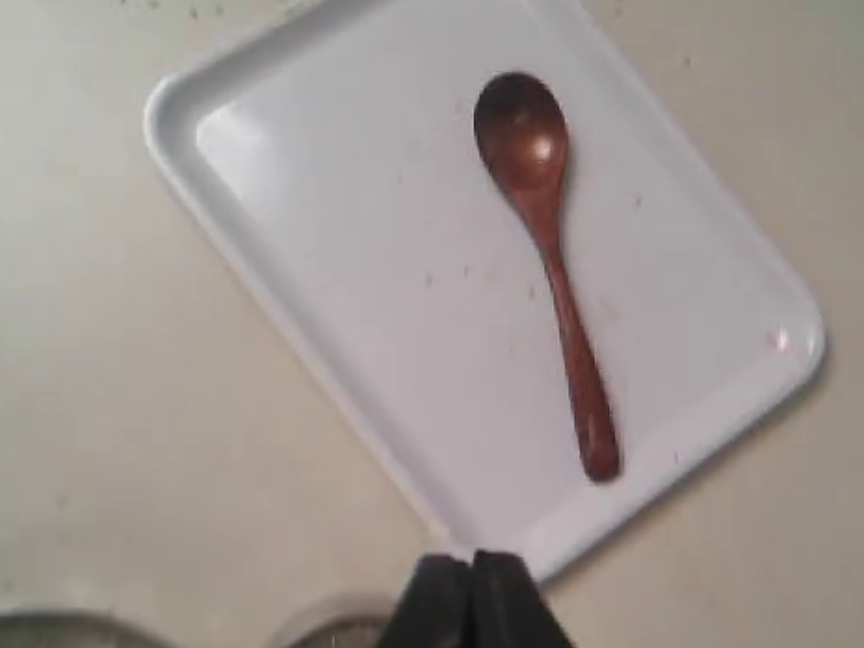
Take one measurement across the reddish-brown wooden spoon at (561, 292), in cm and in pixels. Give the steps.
Physical size ≈ 17.7 cm
Edges: (506, 72), (608, 481)
Apparent size = √((608 - 506)² + (481 - 72)²) = 422 px
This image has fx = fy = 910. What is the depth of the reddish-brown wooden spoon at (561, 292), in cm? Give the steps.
Depth = focal length · physical size / apparent size = 910 · 17.7 / 422 = 38.2 cm
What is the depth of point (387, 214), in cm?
38.4
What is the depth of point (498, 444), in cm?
37.2
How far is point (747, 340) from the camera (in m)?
0.392
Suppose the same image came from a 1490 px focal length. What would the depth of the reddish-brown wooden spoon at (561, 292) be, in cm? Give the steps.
Depth = focal length · physical size / apparent size = 1490 · 17.7 / 422 = 62.5 cm
